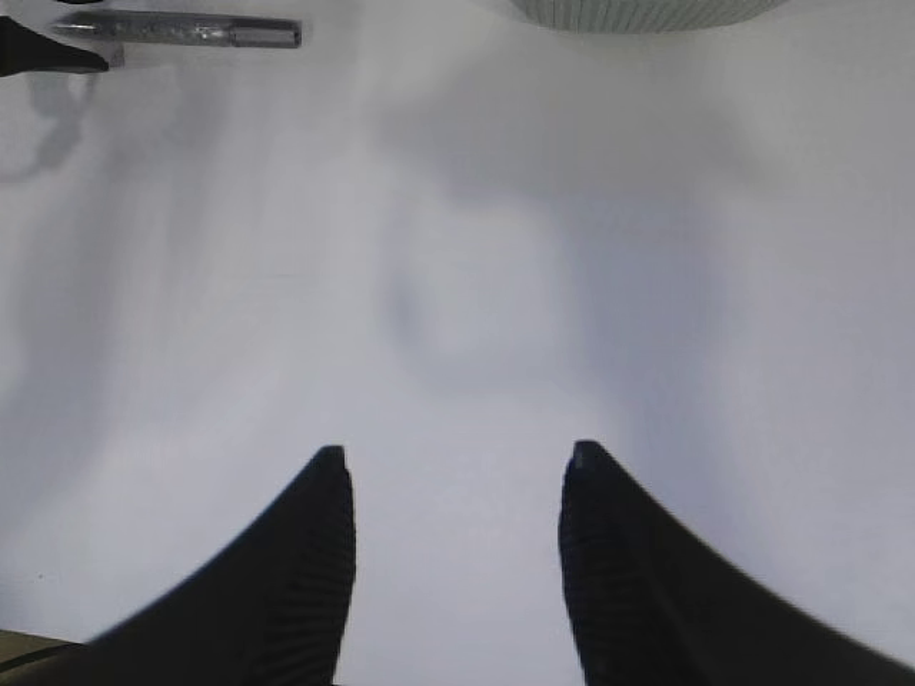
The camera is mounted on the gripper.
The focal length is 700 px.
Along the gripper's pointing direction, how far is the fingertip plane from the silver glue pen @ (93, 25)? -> About 29.4 centimeters.
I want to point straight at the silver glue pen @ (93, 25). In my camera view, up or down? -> Up.
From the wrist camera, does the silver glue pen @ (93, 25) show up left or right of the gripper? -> Left.
